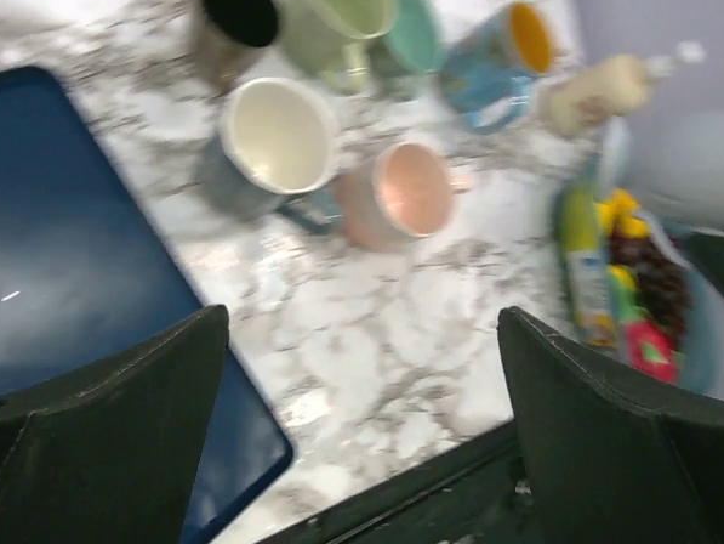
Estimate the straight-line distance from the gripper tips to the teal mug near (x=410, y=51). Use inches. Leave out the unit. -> 17
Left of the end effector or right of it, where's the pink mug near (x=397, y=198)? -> right
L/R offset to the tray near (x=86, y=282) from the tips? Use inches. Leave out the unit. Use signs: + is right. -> -8
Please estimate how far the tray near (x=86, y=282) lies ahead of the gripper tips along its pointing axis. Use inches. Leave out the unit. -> 5
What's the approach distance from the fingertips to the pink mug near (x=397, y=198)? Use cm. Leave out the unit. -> 27
